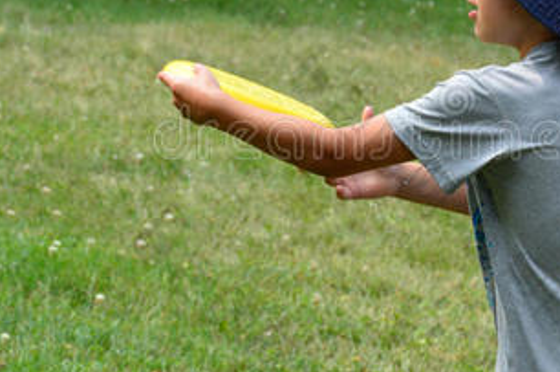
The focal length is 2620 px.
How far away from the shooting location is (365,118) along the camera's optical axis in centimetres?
530

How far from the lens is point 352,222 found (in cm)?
1227

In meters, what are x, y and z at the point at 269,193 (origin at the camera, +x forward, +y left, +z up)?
(12.74, 0.05, -0.04)

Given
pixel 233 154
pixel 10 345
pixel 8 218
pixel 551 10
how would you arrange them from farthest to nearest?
pixel 233 154, pixel 8 218, pixel 10 345, pixel 551 10

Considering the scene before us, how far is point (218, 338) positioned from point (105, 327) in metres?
0.47

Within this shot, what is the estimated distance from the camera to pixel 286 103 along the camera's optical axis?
5.40 metres

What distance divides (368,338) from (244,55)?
823 cm

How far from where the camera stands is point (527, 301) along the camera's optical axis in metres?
4.89

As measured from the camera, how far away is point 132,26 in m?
18.9

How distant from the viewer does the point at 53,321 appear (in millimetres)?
9266

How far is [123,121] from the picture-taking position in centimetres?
1427

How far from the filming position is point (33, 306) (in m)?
9.47

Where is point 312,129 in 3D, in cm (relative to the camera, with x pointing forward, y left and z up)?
(505, -6, 11)

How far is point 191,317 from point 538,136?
4998 millimetres

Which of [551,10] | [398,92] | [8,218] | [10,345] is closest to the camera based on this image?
[551,10]

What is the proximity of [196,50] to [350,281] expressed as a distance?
7347 millimetres

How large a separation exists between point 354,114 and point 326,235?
388 centimetres

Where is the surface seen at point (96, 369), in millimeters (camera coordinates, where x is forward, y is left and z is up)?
(8629, 603, -600)

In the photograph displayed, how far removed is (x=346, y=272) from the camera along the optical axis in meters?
11.0

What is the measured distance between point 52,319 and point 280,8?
12.4 metres

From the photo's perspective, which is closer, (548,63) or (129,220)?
(548,63)

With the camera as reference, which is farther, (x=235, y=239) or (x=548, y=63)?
(x=235, y=239)
